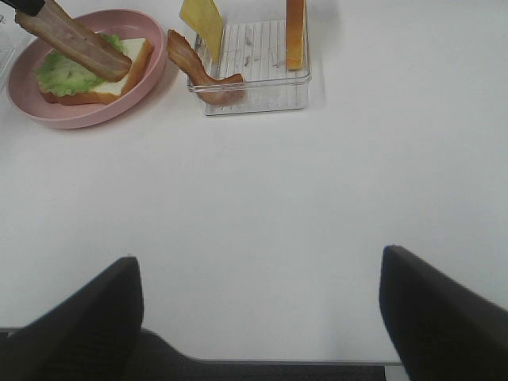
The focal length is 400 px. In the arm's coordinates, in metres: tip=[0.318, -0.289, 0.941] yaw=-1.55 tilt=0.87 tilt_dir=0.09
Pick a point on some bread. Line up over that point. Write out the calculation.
Bread: pixel (105, 93)
Going straight down, the gripper lands at: (270, 349)
Error right in the picture ≈ -0.186 m
Error up in the picture ≈ 0.283 m
Picture right, in the arm's axes = (cos(yaw), sin(yaw)) = (cos(-1.55), sin(-1.55)) = (0.021, -1.000)
Picture up, in the arm's axes = (-sin(yaw), cos(yaw)) = (1.000, 0.021)
Move = error right * picture right + error up * picture up = -0.186 * (0.021, -1.000) + 0.283 * (1.000, 0.021) = (0.279, 0.192) m
Target = tip + move = (0.318, -0.289) + (0.279, 0.192) = (0.597, -0.097) m
Distance to move = sqrt(0.279^2 + 0.192^2) = 0.339 m
Lined up before moving (within 0.02 m)? 0.339 >= 0.02, so no
